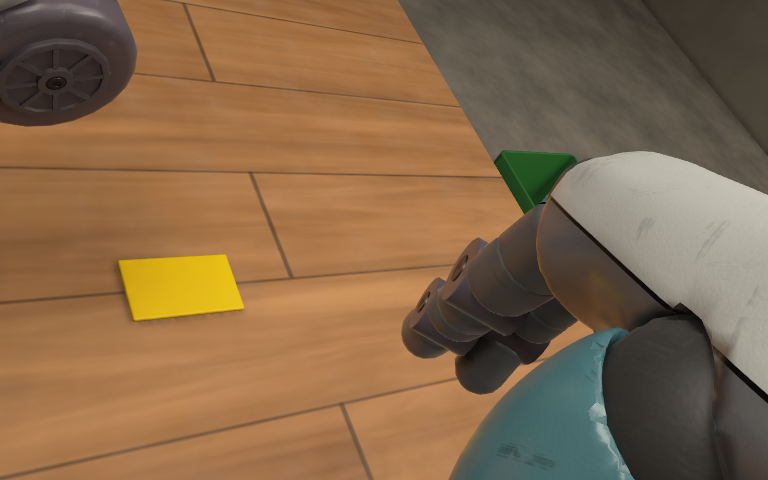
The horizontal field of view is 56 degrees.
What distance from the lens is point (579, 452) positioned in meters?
0.093

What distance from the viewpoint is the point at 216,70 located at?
0.745 m

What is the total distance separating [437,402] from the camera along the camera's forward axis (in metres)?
0.625

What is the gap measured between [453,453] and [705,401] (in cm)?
53.9

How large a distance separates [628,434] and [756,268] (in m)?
0.026

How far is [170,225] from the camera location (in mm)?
597

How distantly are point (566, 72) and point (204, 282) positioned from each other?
9.373ft

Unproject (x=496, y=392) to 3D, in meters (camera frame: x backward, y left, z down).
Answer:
(-0.668, -0.105, 0.142)

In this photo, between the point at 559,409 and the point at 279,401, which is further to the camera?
the point at 279,401

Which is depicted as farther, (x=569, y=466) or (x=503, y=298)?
(x=503, y=298)

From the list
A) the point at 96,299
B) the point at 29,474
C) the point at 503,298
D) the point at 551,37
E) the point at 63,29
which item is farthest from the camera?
the point at 551,37

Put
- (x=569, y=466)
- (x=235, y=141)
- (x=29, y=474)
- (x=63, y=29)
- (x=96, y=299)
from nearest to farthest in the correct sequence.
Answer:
(x=569, y=466), (x=63, y=29), (x=29, y=474), (x=96, y=299), (x=235, y=141)

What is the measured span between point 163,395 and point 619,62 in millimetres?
3462

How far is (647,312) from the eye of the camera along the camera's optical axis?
0.342 ft

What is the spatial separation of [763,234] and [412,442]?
0.521 m

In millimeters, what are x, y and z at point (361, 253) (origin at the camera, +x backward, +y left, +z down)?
(-689, 22, 13)

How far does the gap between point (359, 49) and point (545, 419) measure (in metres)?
0.854

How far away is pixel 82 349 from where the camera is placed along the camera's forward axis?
1.627ft

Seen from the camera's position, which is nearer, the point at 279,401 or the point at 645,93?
the point at 279,401

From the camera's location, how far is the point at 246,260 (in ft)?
2.015

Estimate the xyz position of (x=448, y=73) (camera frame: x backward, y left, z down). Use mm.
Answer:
(-2626, -236, -608)

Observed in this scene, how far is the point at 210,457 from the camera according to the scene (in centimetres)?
49.5

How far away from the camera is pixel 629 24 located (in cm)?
397.5
